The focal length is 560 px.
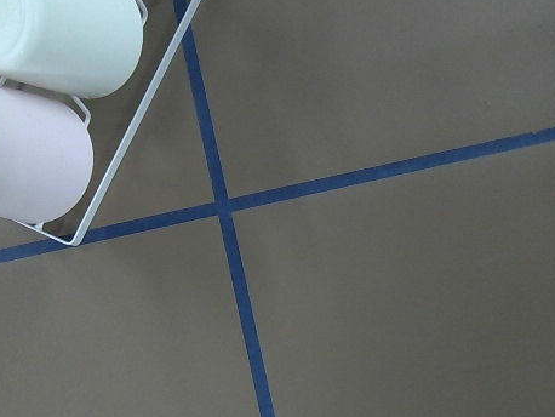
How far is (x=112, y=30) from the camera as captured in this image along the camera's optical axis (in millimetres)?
311

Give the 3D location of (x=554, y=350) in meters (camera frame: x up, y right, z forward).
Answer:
(-0.101, 0.197, 0.401)

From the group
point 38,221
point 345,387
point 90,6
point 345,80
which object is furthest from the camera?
point 345,80

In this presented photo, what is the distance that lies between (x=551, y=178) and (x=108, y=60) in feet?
1.039

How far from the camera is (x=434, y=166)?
1.374 ft

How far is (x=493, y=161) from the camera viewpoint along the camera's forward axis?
0.419 meters

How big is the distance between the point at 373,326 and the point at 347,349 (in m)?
0.025

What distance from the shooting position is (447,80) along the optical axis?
42.8 centimetres

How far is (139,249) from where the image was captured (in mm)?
410

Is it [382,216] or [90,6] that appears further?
[382,216]

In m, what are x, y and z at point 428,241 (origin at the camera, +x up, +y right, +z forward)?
(-0.024, 0.109, 0.411)

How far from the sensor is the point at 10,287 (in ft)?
1.328

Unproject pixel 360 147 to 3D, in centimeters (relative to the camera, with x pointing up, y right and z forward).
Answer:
(4.5, 6.1, 42.1)

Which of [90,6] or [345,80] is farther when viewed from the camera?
[345,80]

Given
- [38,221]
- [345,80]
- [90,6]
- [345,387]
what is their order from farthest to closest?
[345,80]
[345,387]
[38,221]
[90,6]

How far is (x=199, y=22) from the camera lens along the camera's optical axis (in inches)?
17.05

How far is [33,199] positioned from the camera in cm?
29.6

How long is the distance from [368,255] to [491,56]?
0.174 meters

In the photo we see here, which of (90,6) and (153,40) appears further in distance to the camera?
(153,40)

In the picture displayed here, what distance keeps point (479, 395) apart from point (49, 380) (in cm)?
30.8

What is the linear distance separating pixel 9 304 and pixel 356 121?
28.9cm

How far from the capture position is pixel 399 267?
0.409 m

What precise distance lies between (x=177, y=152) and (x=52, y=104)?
119 mm
